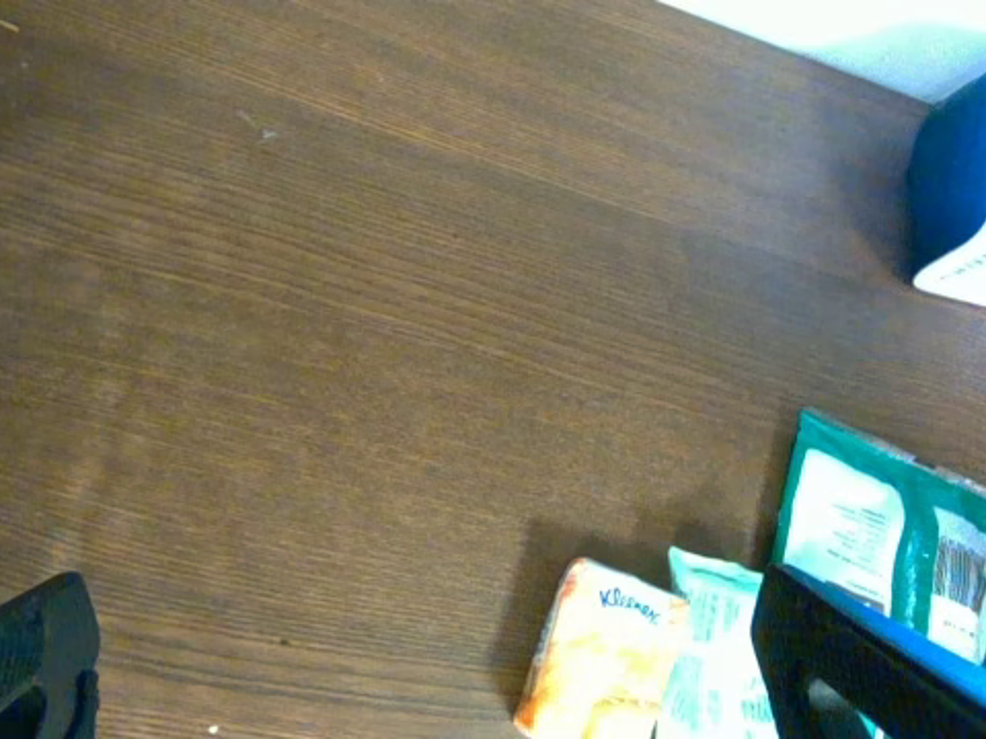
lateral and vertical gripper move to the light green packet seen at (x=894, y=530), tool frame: 241 millimetres right, then 152 millimetres down
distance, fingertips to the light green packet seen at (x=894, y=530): 349 millimetres
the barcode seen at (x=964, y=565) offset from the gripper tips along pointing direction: 194 millimetres
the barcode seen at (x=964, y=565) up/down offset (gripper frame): 169 millimetres down
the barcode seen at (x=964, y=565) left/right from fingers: 278 millimetres right
